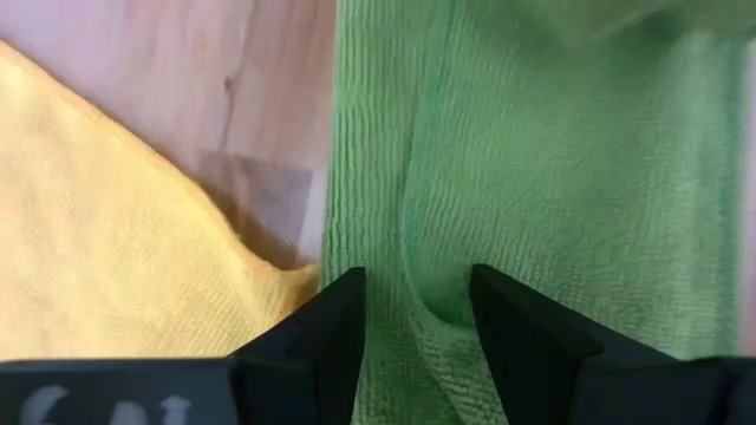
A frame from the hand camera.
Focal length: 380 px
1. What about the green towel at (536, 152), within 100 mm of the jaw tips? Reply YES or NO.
YES
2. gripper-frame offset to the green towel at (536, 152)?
right 35 mm, up 35 mm and forward 14 mm
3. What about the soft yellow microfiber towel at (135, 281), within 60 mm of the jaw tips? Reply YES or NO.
NO
